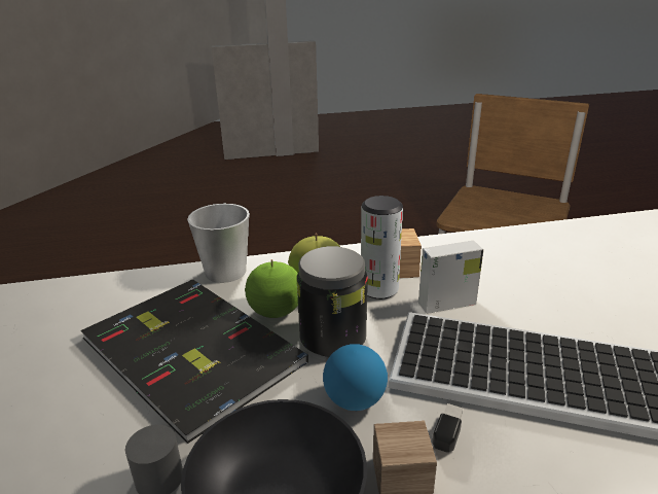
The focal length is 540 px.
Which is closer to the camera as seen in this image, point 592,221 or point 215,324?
point 215,324

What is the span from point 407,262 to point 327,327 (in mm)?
211

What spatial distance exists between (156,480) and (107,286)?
386 millimetres

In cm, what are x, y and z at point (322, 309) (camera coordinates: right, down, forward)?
(-0.7, 6.9, 59.6)

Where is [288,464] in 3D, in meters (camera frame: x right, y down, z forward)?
(-0.038, 0.201, 0.498)

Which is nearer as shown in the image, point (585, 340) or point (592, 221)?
point (585, 340)

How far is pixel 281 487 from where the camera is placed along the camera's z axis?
477 mm

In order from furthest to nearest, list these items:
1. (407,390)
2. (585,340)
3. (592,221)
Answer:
(592,221)
(585,340)
(407,390)

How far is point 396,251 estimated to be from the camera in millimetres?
705

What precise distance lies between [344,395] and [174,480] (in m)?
0.172

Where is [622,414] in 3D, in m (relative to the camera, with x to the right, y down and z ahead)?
(0.287, 0.163, 0.527)

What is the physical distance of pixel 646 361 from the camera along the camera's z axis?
1.944ft

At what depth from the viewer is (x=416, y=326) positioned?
655 millimetres

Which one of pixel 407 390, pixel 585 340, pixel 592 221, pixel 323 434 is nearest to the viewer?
pixel 323 434

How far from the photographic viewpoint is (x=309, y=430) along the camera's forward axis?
20.25 inches

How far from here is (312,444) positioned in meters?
0.509

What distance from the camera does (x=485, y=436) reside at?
527 millimetres

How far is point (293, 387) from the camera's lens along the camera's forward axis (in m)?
0.592

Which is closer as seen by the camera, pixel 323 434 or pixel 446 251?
pixel 323 434

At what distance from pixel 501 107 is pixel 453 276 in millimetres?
1630

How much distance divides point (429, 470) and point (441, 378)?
0.453ft

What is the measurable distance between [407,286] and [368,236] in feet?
0.380

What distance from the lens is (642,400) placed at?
542mm
